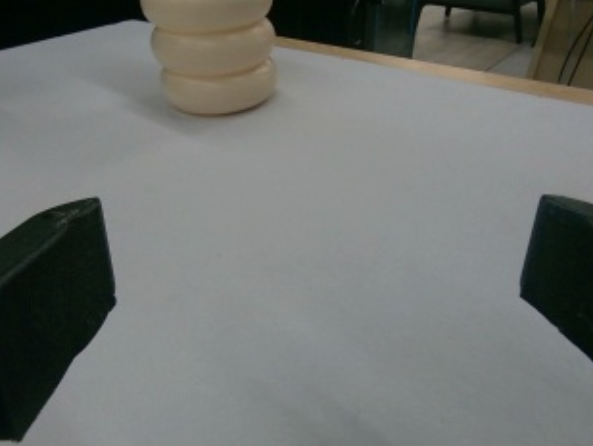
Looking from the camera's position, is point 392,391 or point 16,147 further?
point 16,147

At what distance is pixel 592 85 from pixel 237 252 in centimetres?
149.4

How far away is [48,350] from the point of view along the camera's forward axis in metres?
0.067

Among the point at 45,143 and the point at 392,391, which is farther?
the point at 45,143

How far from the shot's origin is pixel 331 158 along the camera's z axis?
285 mm

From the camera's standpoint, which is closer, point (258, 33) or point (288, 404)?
point (288, 404)

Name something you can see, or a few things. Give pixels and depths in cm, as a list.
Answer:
- cup (213, 56): 31.3 cm

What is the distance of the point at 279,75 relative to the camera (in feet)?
1.388

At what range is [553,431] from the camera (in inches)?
5.38

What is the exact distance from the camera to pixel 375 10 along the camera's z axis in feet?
4.959

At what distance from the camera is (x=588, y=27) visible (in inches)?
47.97

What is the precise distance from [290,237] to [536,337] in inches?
4.62

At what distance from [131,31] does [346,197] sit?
519 millimetres

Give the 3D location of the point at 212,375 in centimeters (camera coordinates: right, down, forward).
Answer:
(-3.2, 5.7, 15.6)

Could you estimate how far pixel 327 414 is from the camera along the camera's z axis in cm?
14.3

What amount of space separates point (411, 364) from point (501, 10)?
3482 mm

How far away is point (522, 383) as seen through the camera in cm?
15.0

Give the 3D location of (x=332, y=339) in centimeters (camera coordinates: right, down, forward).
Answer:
(1.4, 4.6, 16.8)
